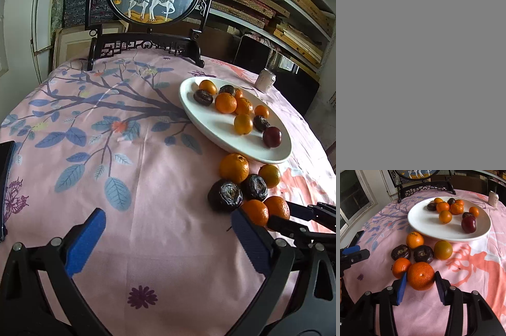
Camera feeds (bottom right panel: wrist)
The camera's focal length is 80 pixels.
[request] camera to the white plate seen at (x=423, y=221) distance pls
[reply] I'd estimate 22.6cm.
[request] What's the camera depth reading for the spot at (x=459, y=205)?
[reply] The spot at (x=459, y=205) sits about 19.3cm away.
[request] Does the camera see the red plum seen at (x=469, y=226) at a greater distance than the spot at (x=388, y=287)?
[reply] yes
